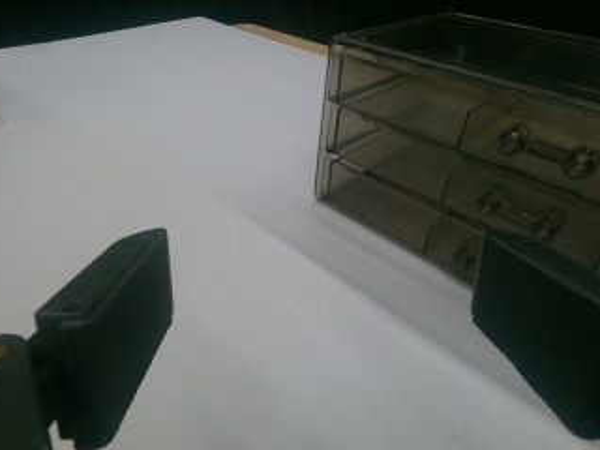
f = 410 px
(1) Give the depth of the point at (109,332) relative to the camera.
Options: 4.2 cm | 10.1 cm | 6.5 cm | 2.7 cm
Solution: 6.5 cm
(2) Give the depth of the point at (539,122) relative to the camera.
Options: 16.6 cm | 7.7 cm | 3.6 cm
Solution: 16.6 cm
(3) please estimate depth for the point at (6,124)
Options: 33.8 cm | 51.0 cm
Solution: 33.8 cm
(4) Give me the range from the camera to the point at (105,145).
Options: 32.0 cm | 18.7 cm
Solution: 32.0 cm
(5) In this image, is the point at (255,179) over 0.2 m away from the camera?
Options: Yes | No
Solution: Yes
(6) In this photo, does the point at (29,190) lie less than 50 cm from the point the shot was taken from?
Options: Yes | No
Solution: Yes
